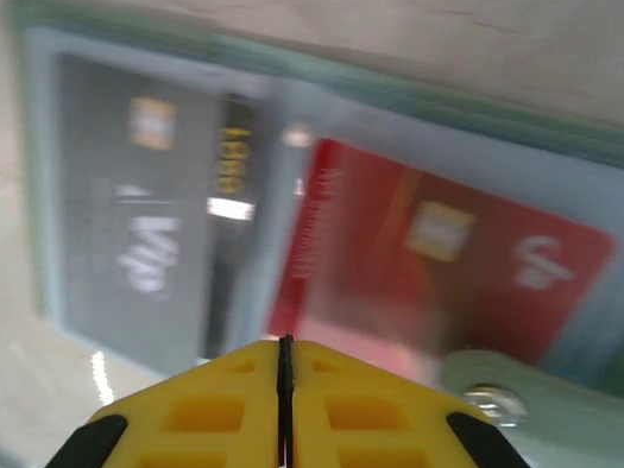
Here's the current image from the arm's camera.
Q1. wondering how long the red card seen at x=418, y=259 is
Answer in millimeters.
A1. About 56 mm

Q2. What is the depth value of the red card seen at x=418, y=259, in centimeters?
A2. About 9.5 cm

